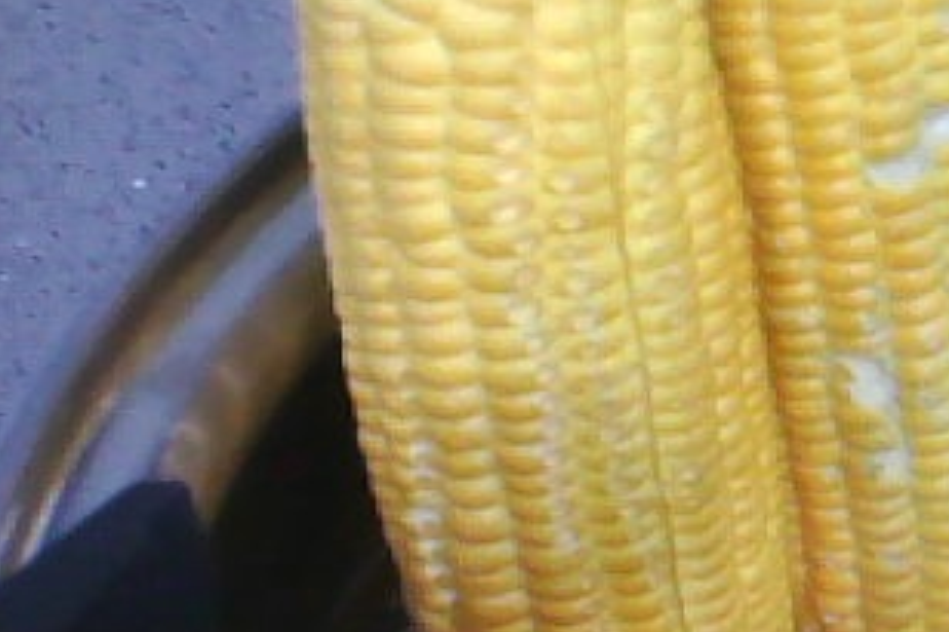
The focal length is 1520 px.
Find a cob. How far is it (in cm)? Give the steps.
Position in the image: (531, 205)
Endpoints: (322, 210), (729, 139)
Size in the image = √((729 - 322)² + (210 - 139)²) = 413 px
Real size ≈ 4.5 cm
Depth = focal length · real size / size in the image = 1520 · 4.5 / 413 = 16.6 cm
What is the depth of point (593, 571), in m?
0.176
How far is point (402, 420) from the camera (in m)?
0.170
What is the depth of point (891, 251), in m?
0.189
